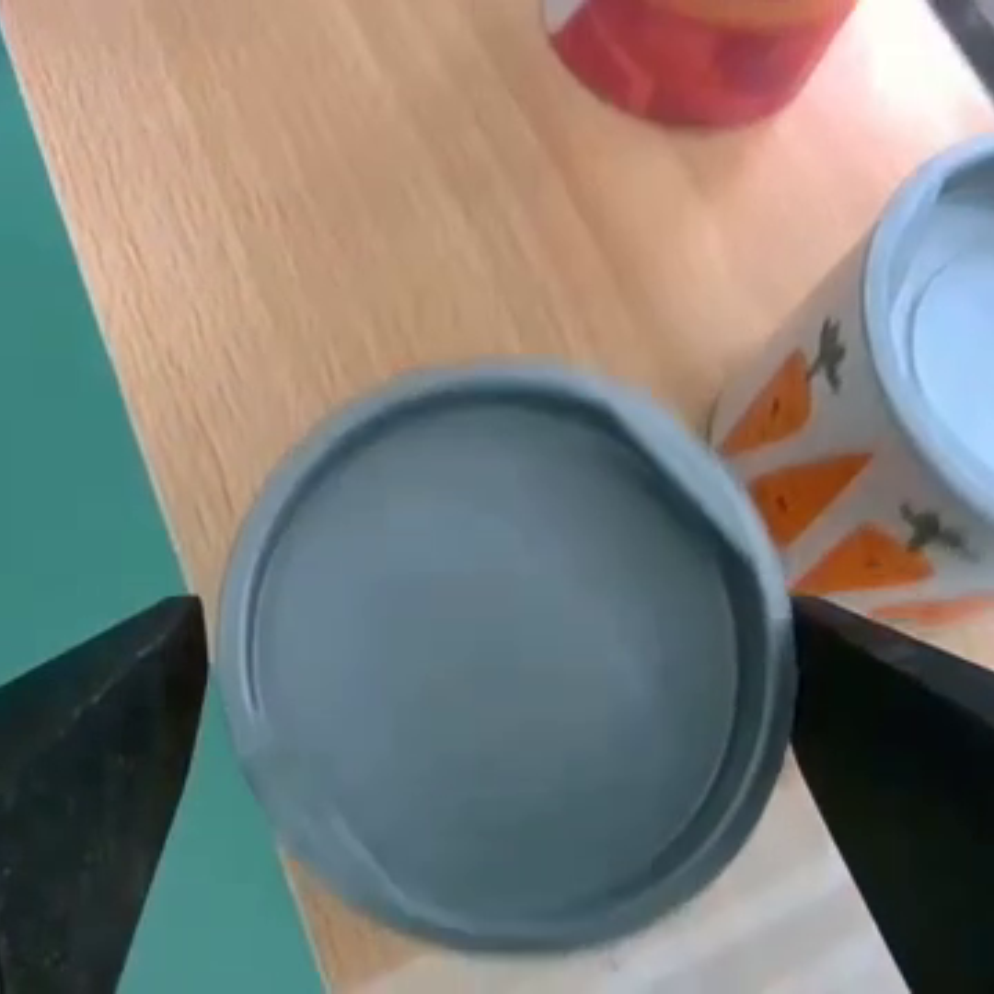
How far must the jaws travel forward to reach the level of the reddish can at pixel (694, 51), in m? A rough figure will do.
0.09 m
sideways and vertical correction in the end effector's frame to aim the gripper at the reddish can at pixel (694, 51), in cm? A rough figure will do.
right 4 cm; up 7 cm
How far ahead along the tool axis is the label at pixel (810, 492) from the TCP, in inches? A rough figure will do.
1 in
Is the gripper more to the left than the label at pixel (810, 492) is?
yes
